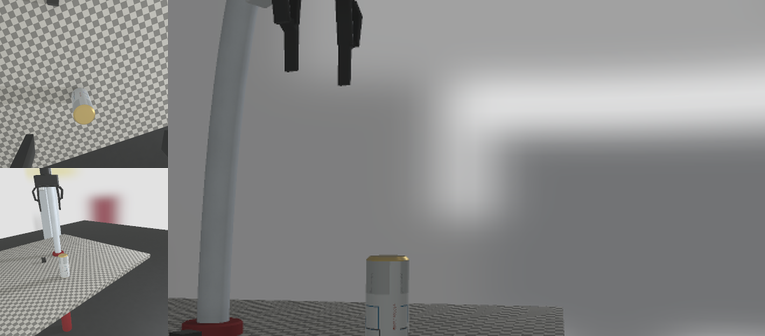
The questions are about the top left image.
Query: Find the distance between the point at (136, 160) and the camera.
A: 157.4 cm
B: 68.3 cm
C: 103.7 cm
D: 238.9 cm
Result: A
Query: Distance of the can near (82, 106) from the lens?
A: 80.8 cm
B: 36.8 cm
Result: B
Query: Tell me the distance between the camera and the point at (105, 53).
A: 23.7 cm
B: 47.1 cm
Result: B
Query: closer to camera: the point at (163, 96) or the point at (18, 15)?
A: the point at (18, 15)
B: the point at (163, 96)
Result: A
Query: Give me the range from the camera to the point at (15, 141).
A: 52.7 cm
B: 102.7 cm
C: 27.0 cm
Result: A
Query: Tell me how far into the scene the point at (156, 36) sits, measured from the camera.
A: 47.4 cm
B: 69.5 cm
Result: A
